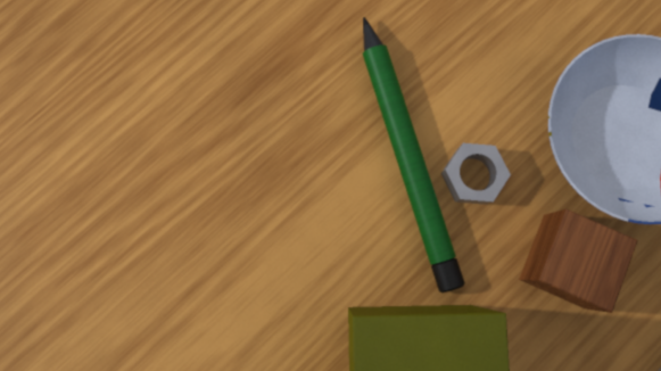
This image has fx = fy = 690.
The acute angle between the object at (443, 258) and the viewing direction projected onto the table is 17°.
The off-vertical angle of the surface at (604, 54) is 34°.
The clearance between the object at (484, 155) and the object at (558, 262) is 1.0 in.
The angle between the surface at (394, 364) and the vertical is 90°.
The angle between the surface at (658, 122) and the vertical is 90°.
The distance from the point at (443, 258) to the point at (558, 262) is 1.9 in.
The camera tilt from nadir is 7°.
